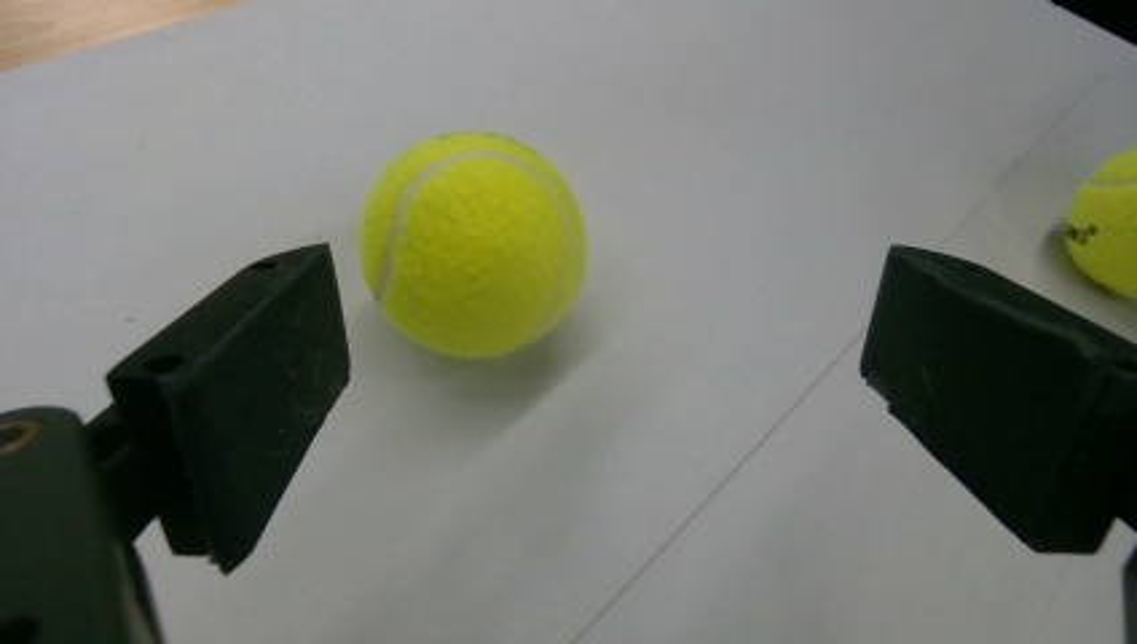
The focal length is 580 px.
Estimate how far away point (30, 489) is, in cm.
5.1
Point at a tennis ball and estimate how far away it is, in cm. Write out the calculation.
Pixel: (470, 226)
Opposite edges: (473, 135), (473, 358)
Span in the image = 358 − 135 = 223 px
True span ≈ 6.0 cm
Depth = focal length × true span / span in the image = 580 × 6.0 / 223 = 15.6 cm
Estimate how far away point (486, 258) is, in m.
0.144
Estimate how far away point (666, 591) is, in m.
0.162
